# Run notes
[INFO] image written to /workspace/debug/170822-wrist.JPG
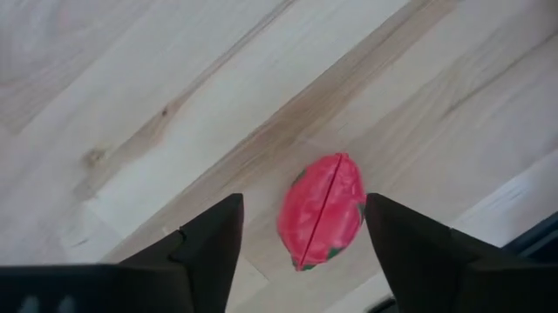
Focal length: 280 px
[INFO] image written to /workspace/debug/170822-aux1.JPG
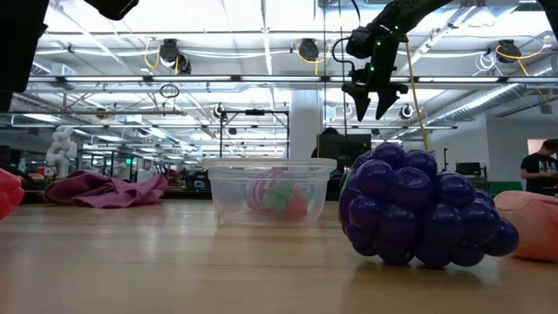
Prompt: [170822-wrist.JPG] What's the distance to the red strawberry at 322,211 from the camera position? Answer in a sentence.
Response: Relative to the camera, the red strawberry at 322,211 sits at a depth of 15 centimeters.

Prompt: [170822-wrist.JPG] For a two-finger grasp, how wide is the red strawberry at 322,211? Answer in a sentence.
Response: The estimated width of the red strawberry at 322,211 is 5 centimeters.

